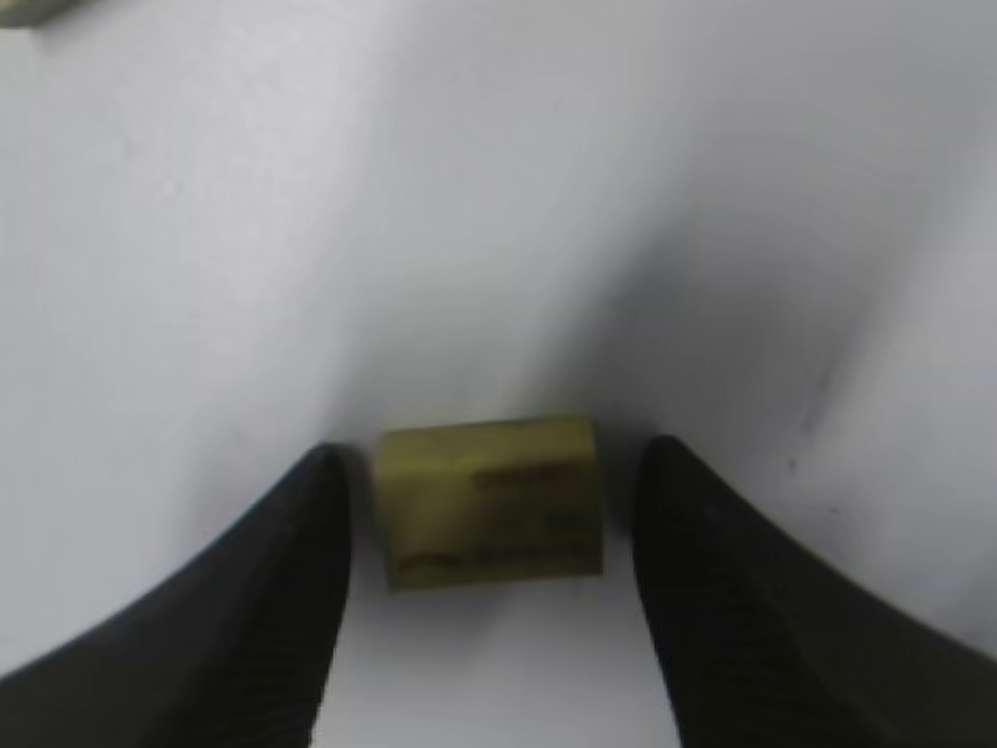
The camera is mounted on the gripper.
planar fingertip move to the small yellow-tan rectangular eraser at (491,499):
0.1 centimetres left, 1.0 centimetres up
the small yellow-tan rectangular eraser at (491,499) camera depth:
10.6 centimetres
